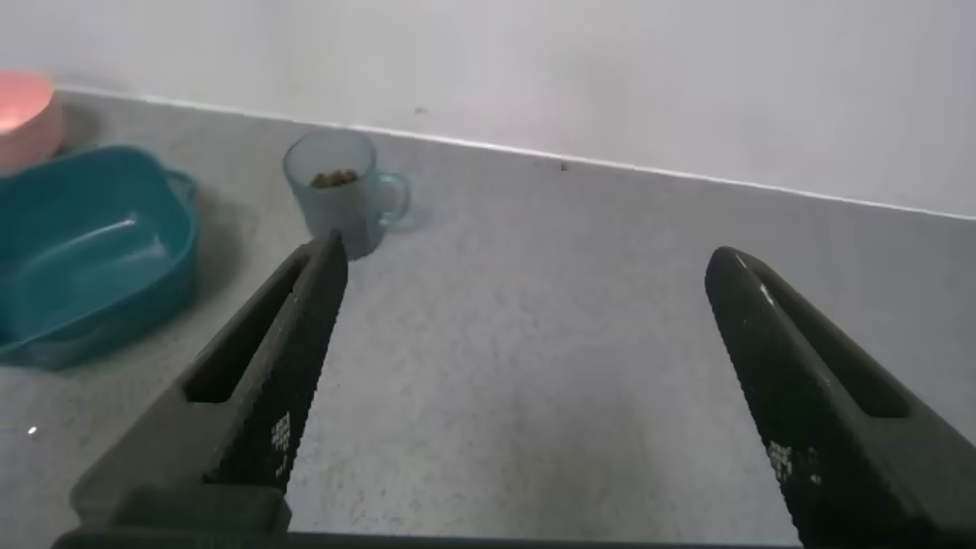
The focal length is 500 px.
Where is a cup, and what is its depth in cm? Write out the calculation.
Position in the image: (343, 206)
Endpoints: (297, 140), (383, 233)
Size in pixels = √((383 − 297)² + (233 − 140)²) = 127 px
Actual size ≈ 12.3 cm
Depth = focal length × actual size / size in pixels = 500 × 12.3 / 127 = 48.4 cm
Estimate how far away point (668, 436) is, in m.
0.43
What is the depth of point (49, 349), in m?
0.39
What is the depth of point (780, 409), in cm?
9.2
